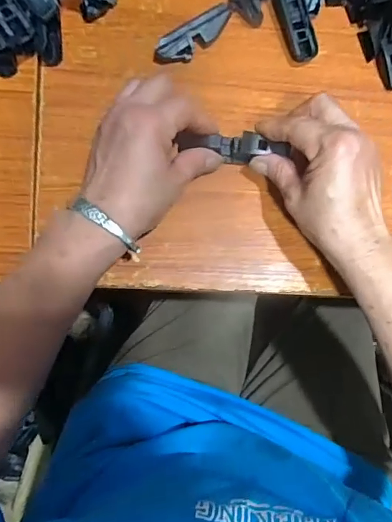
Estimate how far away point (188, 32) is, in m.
0.358
